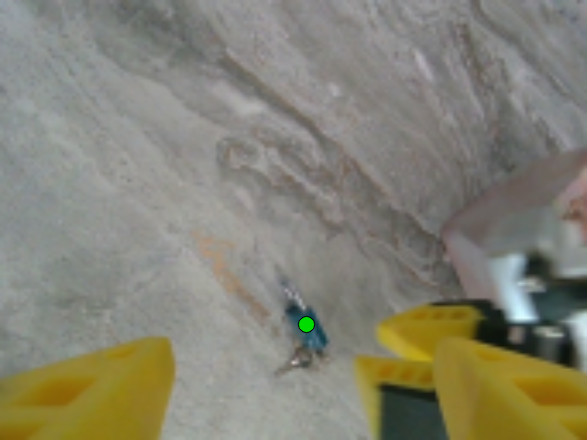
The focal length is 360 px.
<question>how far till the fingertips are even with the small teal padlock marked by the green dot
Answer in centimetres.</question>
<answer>11.0 cm</answer>
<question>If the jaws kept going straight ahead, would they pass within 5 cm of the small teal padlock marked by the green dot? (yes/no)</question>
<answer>no</answer>
